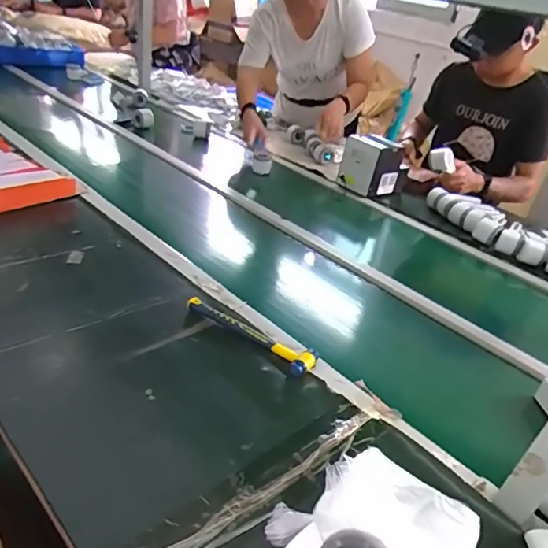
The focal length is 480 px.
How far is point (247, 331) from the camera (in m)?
0.78
